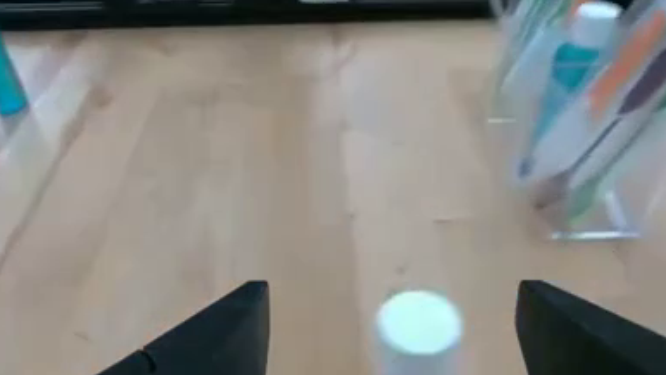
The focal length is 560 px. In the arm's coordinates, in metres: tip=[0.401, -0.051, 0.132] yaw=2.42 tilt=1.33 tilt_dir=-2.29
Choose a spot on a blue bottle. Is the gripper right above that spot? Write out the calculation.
Blue bottle: at (418, 324)
Going straight down, the gripper lands: below the image
Error right in the image ~ 0.011 m
Error up in the image ~ 0.027 m
Image right, in the arm's axes = (cos(yaw), sin(yaw)) = (cos(2.42), sin(2.42)) = (-0.751, 0.661)
Image up, in the arm's axes = (-sin(yaw), cos(yaw)) = (-0.661, -0.751)
Move = error right * image right + error up * image up = 0.011 * (-0.751, 0.661) + 0.027 * (-0.661, -0.751) = (-0.026, -0.013) m
New position = tip + move = (0.401, -0.051) + (-0.026, -0.013) = (0.375, -0.064) m
Length of the move = sqrt((-0.026)**2 + (-0.013)**2) = 0.029 m
Lined up (within 0.02 m)? 0.029 >= 0.02, so no
